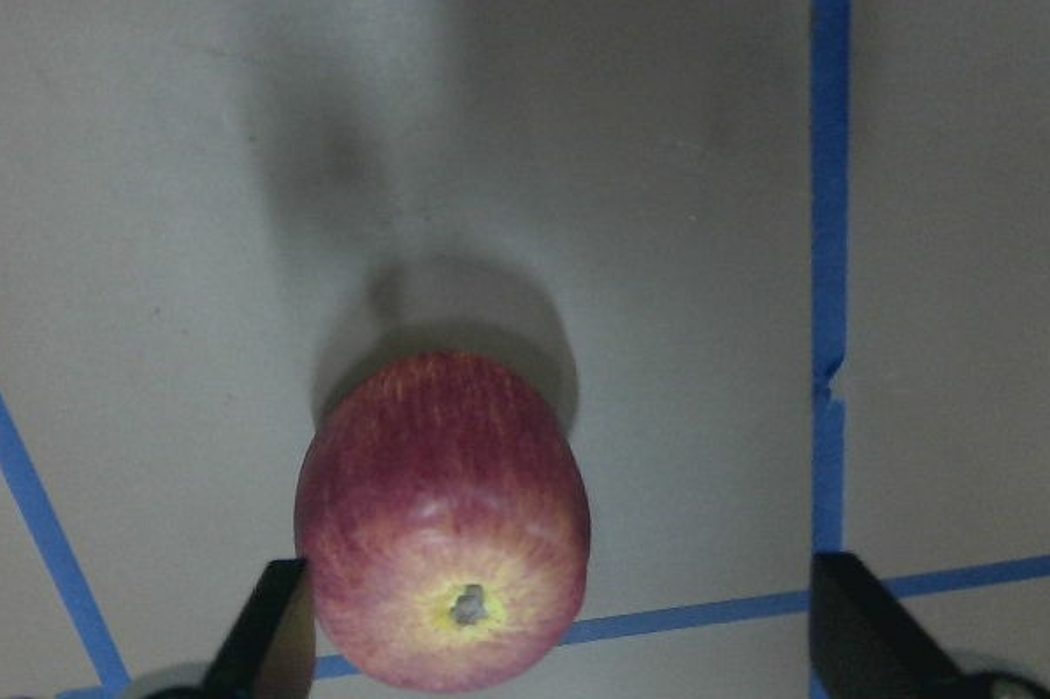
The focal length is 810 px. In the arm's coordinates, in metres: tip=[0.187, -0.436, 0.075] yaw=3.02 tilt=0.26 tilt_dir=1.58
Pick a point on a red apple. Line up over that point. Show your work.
Red apple: pixel (443, 522)
Where the gripper would land: (542, 485)
Offset right in the picture ≈ -0.023 m
Offset up in the picture ≈ -0.003 m
Picture right, in the arm's axes = (cos(yaw), sin(yaw)) = (cos(3.02), sin(3.02)) = (-0.993, 0.121)
Picture up, in the arm's axes = (-sin(yaw), cos(yaw)) = (-0.121, -0.993)
Move = offset right × picture right + offset up × picture up = -0.023 × (-0.993, 0.121) + (-0.003) × (-0.121, -0.993) = (0.023, 0.000) m
Target = tip + move = (0.187, -0.436) + (0.023, 0.000) = (0.210, -0.436) m
Distance to move = √(0.023² + 0.000²) = 0.023 m
Lined up before the move (within 0.02 m)? 0.023 ≥ 0.02, so no
